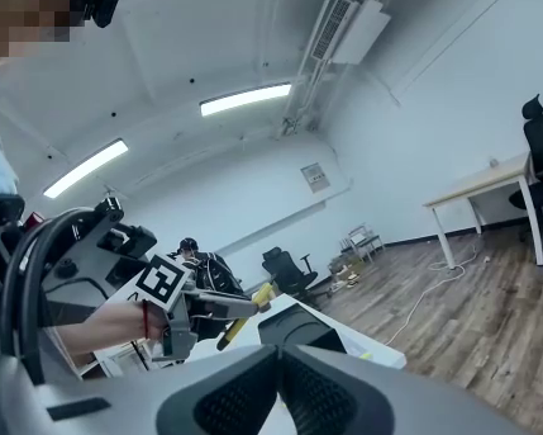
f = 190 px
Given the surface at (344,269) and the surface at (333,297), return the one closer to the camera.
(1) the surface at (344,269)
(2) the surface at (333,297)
2
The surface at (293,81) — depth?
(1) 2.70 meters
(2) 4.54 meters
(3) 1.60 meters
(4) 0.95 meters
1
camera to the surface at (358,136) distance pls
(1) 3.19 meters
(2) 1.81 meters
1
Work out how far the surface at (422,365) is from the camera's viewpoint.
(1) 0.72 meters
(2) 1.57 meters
1
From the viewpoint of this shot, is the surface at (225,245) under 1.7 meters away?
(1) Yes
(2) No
2
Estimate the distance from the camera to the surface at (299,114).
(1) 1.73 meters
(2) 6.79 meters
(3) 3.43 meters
3
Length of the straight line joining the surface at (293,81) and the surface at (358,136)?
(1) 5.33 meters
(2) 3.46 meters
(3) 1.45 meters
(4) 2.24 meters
3
